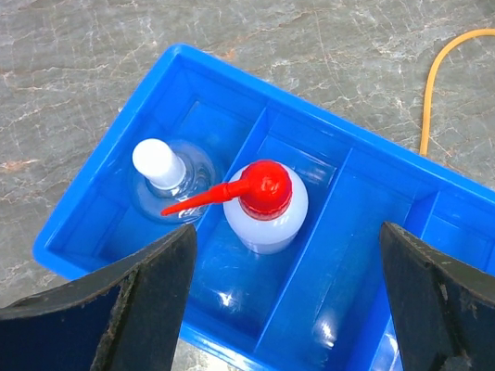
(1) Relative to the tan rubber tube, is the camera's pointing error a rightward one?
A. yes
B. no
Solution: B
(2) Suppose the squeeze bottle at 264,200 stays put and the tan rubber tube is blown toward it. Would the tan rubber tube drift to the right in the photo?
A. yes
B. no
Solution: B
